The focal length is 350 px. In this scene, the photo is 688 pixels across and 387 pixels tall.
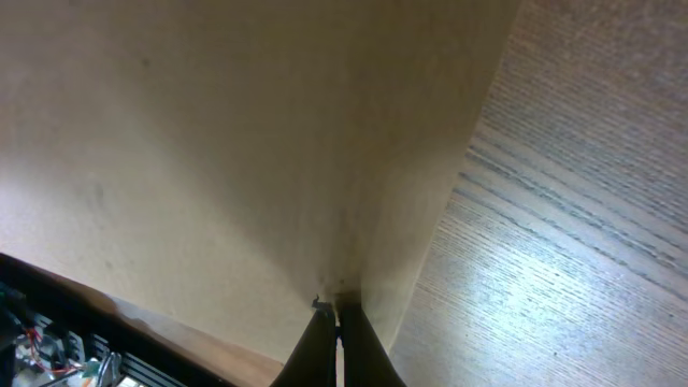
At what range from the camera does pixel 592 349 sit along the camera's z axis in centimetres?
19.9

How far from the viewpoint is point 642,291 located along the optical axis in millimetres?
172

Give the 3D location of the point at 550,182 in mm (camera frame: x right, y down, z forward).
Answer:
(97, -5, 161)

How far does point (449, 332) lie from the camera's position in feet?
0.749

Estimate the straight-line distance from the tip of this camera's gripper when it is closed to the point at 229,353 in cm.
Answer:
28.5

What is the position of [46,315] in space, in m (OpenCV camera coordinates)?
(-0.305, 0.128, 0.359)

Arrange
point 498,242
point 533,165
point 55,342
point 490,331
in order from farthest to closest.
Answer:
point 55,342 → point 490,331 → point 498,242 → point 533,165

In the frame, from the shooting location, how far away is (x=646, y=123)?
138mm

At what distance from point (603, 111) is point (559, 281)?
9.2 centimetres

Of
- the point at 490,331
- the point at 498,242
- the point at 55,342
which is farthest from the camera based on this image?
the point at 55,342

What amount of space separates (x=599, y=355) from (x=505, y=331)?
51 mm

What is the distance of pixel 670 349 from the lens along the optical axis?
0.184 m

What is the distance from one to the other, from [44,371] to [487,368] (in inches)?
18.98

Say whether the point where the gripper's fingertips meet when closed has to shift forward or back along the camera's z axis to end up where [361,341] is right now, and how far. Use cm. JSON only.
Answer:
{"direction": "back", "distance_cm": 2.4}

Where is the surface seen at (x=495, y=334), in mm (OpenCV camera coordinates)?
(96, 89, 217)

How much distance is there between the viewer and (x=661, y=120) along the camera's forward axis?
0.136 m

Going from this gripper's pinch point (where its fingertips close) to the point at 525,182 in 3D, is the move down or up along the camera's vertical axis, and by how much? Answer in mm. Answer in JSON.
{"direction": "up", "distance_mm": 40}

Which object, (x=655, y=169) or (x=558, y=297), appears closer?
(x=655, y=169)

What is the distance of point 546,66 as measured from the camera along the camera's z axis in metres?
0.139

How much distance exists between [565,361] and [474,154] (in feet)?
0.485

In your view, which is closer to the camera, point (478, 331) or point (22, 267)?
point (478, 331)

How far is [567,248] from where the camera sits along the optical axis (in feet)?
0.571

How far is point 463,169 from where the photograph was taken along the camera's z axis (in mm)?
171

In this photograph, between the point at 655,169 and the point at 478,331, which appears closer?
the point at 655,169

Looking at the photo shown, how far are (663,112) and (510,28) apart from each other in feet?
0.223

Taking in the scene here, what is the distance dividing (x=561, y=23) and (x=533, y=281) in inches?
5.06

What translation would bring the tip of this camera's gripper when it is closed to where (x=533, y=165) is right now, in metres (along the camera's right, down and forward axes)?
(0.089, -0.047, 0.065)
